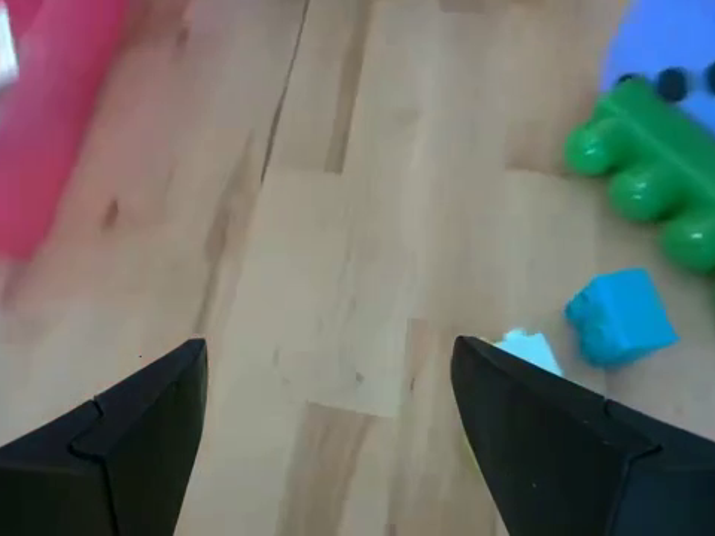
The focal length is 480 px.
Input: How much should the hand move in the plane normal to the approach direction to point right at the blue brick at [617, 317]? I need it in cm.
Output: 12.1 centimetres to the right, then 2.7 centimetres down
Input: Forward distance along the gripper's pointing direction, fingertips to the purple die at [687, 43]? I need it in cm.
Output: approx. 13.5 centimetres
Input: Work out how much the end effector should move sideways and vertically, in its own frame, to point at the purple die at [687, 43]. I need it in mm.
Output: 164 millimetres to the right, then 78 millimetres up
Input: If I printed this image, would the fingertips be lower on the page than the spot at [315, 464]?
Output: no
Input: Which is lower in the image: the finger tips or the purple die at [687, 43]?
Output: the finger tips
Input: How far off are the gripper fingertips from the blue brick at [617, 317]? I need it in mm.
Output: approx. 146 millimetres
